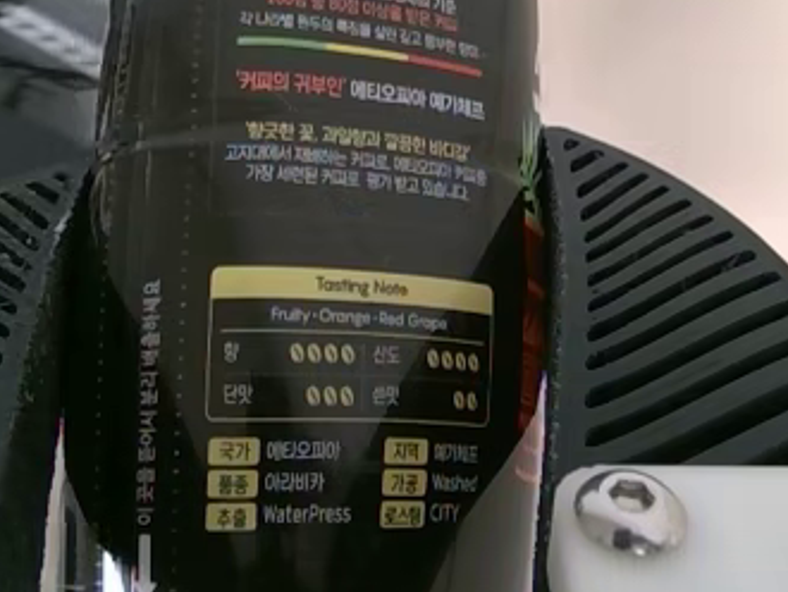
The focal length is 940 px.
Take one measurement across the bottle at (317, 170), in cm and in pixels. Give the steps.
Physical span ≈ 5.0 cm
Edge pixels: (97, 165), (534, 176)
Span in the image = √((534 - 97)² + (176 - 165)²) = 437 px
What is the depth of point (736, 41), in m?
0.42
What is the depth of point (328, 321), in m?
0.10
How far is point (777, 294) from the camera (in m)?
0.09
